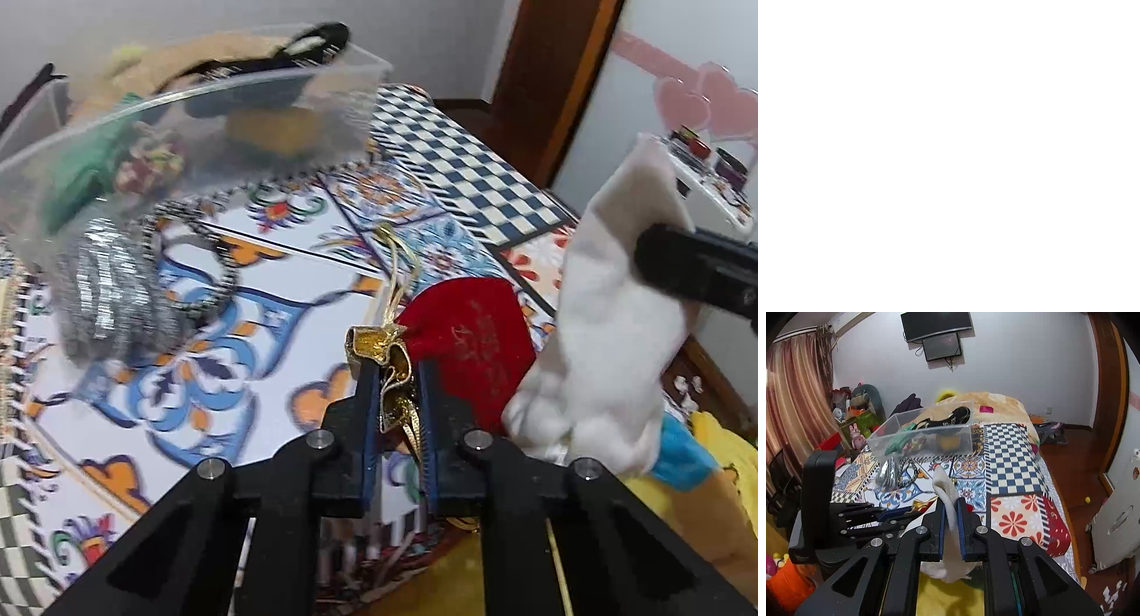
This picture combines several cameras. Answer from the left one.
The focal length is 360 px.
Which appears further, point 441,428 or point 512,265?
point 512,265

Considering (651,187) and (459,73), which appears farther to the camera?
(459,73)

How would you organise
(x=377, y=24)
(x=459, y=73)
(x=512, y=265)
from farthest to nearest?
(x=459, y=73) → (x=377, y=24) → (x=512, y=265)

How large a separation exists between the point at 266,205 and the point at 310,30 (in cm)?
12.5

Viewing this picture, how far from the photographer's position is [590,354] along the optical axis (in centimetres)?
8.5

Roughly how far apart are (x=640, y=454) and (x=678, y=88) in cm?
127.6

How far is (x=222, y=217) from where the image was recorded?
18.8 centimetres

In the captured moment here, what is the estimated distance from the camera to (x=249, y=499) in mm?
67

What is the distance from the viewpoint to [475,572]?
0.349 ft

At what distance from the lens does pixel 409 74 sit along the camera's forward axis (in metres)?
1.724

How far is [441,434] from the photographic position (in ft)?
0.273

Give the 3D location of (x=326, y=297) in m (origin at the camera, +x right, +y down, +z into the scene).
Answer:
(-0.024, -0.004, 0.166)

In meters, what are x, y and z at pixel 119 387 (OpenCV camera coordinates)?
(-0.114, 0.037, 0.123)

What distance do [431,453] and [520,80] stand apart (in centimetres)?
239.4

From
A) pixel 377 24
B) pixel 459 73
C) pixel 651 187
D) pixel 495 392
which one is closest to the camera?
pixel 651 187

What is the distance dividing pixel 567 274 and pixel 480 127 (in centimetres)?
218.4

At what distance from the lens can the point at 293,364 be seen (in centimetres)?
14.4

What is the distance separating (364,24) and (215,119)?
5.733 feet

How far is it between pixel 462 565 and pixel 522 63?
7.883 feet

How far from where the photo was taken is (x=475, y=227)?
0.213 metres

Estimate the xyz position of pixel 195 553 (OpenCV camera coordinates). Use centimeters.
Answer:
(-3.3, 4.5, 4.6)

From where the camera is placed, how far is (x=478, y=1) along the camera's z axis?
1.455m
